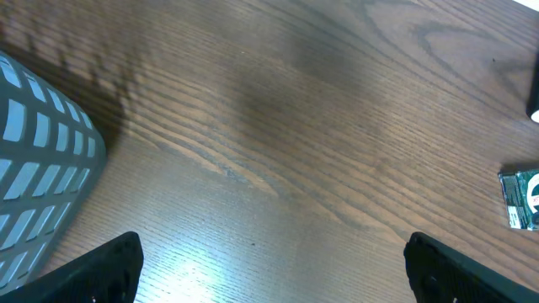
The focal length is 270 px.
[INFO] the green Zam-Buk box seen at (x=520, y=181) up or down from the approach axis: down
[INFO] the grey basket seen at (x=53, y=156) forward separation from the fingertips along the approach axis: 0.093 m
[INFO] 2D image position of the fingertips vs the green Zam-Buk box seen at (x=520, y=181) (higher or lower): lower
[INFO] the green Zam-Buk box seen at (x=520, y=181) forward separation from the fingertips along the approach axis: 0.183 m
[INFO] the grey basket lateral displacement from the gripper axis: 0.148 m left
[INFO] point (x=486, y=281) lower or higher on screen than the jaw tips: lower
